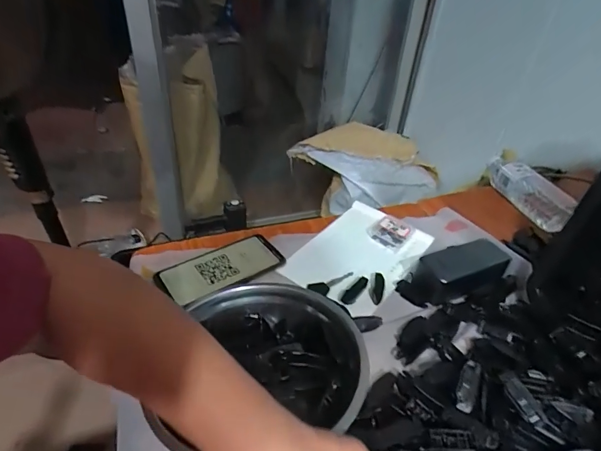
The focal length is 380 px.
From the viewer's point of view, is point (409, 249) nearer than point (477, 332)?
No

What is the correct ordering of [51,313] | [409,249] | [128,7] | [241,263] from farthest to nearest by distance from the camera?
[128,7] → [409,249] → [241,263] → [51,313]

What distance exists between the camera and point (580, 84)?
1546mm

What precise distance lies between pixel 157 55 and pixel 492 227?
96.3 cm

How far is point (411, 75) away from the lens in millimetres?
1279

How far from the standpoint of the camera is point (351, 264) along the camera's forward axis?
1.767 feet

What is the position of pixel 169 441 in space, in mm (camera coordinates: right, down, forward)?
(-100, 166, 292)

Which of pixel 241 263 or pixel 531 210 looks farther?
pixel 531 210

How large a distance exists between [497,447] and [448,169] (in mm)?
1557

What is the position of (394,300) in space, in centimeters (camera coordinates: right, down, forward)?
(12.6, 10.1, 50.9)

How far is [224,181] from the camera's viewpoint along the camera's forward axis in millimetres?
1410

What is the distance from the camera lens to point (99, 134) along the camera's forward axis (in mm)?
2107

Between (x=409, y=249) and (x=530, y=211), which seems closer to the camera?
(x=409, y=249)

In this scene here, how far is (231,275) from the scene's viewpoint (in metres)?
0.512

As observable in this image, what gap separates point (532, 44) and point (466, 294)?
52.37 inches

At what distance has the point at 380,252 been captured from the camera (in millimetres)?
576

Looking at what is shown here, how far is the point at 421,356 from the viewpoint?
1.445 feet

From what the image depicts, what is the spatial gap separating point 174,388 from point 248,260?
11.82 inches

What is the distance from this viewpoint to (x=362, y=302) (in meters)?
0.494

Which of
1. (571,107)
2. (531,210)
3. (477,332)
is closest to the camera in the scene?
(477,332)

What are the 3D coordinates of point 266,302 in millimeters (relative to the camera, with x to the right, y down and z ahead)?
(-40, 90, 446)

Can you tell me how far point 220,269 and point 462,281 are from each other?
32.4 centimetres

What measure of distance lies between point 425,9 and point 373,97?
13.49 inches
